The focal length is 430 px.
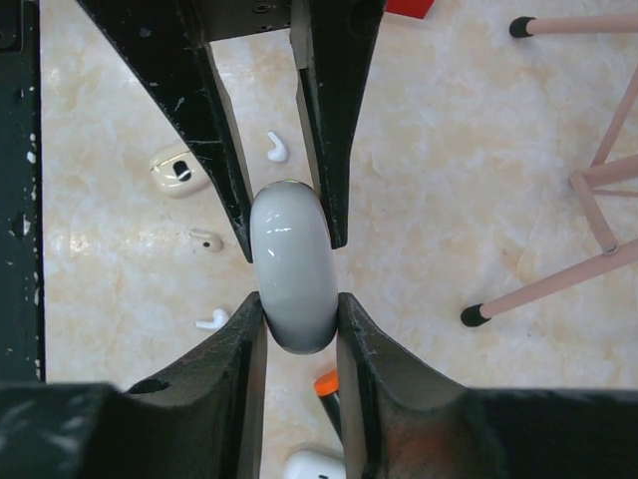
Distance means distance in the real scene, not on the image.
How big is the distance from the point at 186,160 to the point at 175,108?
0.952ft

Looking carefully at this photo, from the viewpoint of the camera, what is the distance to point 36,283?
38.1 centimetres

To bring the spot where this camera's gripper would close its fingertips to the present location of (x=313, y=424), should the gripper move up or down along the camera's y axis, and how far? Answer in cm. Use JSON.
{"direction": "down", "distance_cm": 15.2}

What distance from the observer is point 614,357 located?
0.441m

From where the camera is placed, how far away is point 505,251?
1.423ft

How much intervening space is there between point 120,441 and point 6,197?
17.42 inches

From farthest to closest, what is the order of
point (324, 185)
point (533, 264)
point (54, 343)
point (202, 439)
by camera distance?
point (533, 264)
point (54, 343)
point (324, 185)
point (202, 439)

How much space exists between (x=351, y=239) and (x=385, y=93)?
150 millimetres

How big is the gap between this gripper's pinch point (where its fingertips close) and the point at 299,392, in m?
0.282

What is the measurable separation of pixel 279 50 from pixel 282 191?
0.341 m

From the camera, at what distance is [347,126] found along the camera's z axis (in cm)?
11.8

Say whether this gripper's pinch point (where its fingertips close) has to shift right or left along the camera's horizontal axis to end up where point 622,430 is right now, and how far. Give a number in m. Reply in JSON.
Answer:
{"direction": "right", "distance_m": 0.028}

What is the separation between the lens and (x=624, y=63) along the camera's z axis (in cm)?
46.1

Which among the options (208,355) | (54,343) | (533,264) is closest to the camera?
(208,355)

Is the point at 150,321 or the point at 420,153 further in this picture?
the point at 420,153

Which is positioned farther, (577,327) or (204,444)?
(577,327)

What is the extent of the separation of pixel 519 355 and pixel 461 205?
0.162 metres

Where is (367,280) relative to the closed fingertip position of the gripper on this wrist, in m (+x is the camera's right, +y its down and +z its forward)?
(0.051, 0.018, 0.267)

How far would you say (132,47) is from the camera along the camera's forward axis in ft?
0.297

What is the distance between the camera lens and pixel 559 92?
17.71 inches

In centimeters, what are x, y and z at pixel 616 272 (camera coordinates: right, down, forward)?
(31.0, 3.5, 44.7)

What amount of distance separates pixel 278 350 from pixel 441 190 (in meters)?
0.222

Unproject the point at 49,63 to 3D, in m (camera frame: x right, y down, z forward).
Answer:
(-0.249, -0.162, 0.393)

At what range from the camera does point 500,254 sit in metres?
0.433

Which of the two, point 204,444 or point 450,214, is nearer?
point 204,444

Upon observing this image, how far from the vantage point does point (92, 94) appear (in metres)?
0.396

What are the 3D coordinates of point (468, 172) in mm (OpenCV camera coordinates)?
(150, -68, 434)
